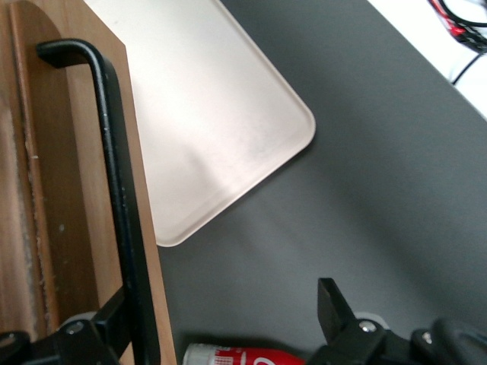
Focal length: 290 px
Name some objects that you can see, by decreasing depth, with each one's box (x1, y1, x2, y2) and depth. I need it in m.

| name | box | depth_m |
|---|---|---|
| beige plastic tray | [86, 0, 315, 246] | 0.402 |
| wooden drawer | [0, 0, 175, 364] | 0.129 |

